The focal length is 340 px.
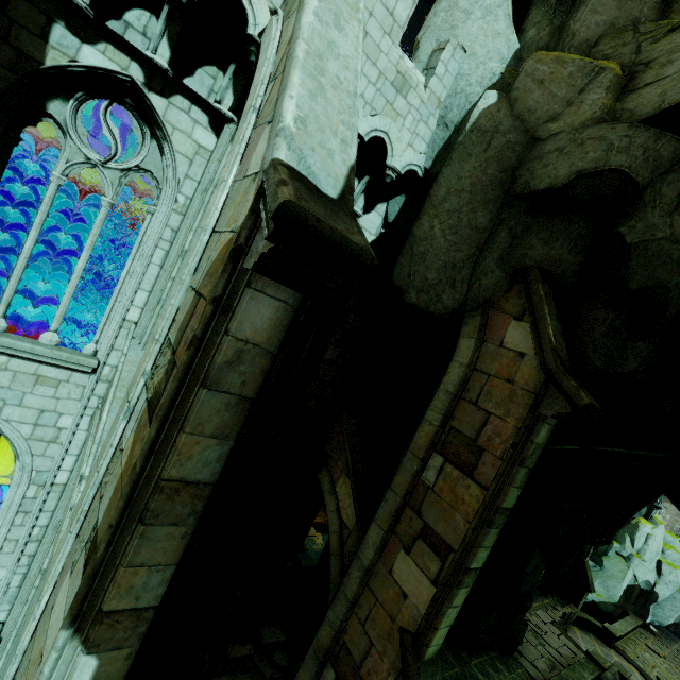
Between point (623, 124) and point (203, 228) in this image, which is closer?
point (203, 228)

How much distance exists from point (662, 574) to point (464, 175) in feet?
130

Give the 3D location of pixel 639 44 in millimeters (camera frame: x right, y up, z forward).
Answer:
(6048, 5983, 6875)

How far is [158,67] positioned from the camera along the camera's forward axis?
6.08m

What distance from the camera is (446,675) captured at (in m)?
13.2

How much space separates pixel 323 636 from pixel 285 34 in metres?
11.6

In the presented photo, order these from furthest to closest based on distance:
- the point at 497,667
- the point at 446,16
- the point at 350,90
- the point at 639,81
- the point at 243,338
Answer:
the point at 497,667, the point at 446,16, the point at 639,81, the point at 350,90, the point at 243,338

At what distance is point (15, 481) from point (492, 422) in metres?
10.0

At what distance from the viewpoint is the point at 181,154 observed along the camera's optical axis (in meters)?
6.85

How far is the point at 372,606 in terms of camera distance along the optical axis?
7.31 m

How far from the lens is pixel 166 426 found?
2840mm

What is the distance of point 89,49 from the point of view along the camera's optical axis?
5781 millimetres

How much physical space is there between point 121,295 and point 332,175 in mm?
6254

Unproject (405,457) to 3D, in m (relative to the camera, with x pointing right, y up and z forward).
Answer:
(1.50, -2.70, 7.82)

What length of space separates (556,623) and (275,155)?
28673 mm

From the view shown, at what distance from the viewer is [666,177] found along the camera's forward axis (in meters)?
5.82

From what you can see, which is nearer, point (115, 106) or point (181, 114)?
point (181, 114)

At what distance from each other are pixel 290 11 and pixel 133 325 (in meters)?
6.24

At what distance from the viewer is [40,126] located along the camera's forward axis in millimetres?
6348

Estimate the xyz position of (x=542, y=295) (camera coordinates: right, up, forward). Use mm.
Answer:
(3965, 864, 6660)

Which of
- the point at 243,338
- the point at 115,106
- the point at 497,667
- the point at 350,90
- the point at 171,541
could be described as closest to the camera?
the point at 243,338

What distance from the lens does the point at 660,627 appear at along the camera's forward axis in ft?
97.1
